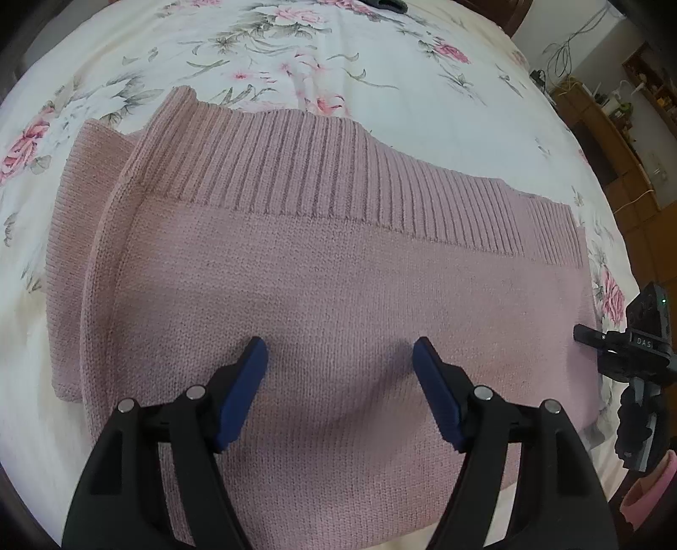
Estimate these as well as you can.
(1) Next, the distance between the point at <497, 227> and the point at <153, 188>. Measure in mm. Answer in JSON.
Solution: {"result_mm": 248}
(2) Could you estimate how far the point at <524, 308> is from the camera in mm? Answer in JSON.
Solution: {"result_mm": 174}
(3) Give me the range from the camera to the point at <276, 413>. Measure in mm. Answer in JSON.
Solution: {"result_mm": 106}
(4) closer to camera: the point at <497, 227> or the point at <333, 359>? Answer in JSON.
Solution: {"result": "point at <333, 359>"}
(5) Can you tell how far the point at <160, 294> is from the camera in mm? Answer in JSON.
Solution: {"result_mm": 102}
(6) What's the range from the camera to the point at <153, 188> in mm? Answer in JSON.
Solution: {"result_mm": 104}
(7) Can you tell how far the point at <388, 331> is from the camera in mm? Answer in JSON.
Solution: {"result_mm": 134}
